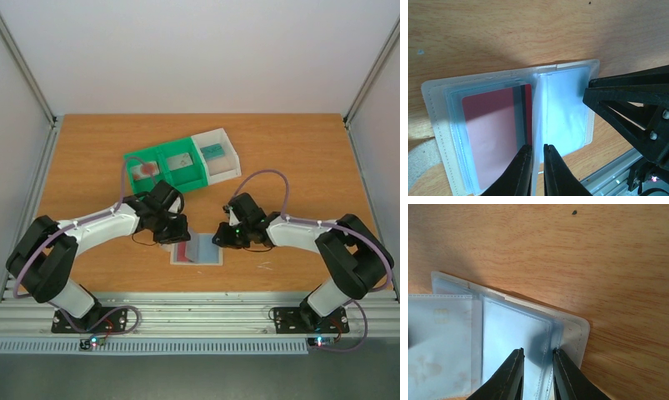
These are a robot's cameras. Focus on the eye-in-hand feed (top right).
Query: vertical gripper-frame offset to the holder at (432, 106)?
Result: Up 2.1 cm
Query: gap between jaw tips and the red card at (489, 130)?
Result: ~5.3 cm
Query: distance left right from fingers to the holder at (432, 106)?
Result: Left 7.0 cm
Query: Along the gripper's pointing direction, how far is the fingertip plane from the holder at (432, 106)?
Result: ~1.9 cm
